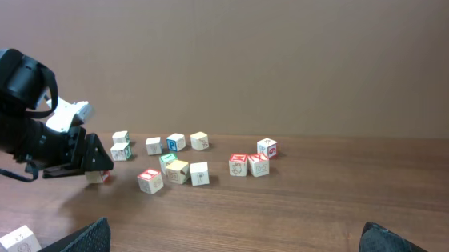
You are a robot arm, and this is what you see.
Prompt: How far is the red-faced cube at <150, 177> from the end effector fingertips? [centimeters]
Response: 37.6cm

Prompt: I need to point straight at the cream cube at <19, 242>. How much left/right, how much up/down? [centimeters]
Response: left 27.1cm, then down 18.1cm

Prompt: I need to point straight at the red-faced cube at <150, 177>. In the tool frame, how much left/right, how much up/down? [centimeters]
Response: left 14.7cm, then down 17.0cm

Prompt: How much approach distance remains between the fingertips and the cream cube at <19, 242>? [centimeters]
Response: 16.6cm

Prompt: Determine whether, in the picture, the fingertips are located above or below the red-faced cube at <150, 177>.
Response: below

